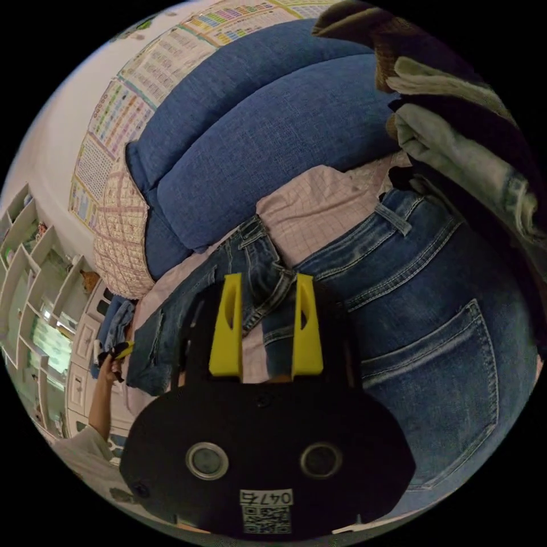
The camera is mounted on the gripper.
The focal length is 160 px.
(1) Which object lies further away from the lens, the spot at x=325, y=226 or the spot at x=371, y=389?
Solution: The spot at x=325, y=226
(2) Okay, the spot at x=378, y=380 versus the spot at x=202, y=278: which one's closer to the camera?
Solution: The spot at x=378, y=380
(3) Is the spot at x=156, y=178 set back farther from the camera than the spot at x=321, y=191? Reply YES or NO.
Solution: YES
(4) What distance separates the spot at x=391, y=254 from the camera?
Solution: Approximately 7.8 in
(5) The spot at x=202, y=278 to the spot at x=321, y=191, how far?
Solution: Approximately 19.2 in
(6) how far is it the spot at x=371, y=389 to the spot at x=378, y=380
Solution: Approximately 0.6 in
